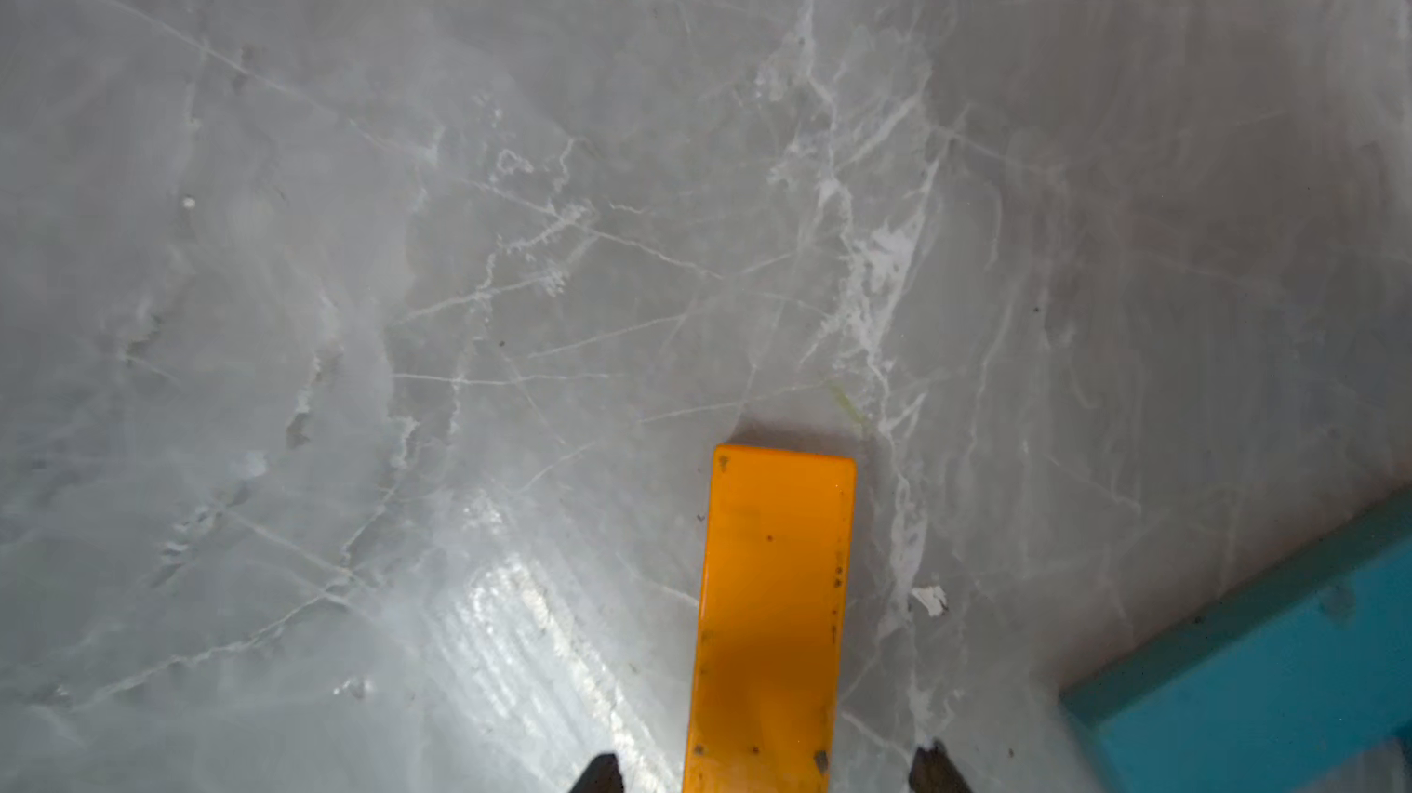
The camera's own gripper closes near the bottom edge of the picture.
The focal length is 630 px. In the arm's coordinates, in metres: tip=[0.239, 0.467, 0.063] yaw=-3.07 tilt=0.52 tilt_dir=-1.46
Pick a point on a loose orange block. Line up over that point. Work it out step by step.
Loose orange block: at (767, 689)
Spot straight below the gripper: (777, 722)
Offset right in the picture ~ -0.003 m
Offset up in the picture ~ 0.006 m
Picture right, in the arm's axes = (cos(yaw), sin(yaw)) = (cos(-3.07), sin(-3.07)) = (-0.997, -0.072)
Picture up, in the arm's axes = (-sin(yaw), cos(yaw)) = (0.072, -0.997)
Move = offset right * picture right + offset up * picture up = -0.003 * (-0.997, -0.072) + 0.006 * (0.072, -0.997) = (0.003, -0.006) m
New position = tip + move = (0.239, 0.467) + (0.003, -0.006) = (0.242, 0.461) m
Distance to move = sqrt(0.003**2 + (-0.006)**2) = 0.007 m
Lined up before the move (within 0.02 m)? 0.007 < 0.02, so yes
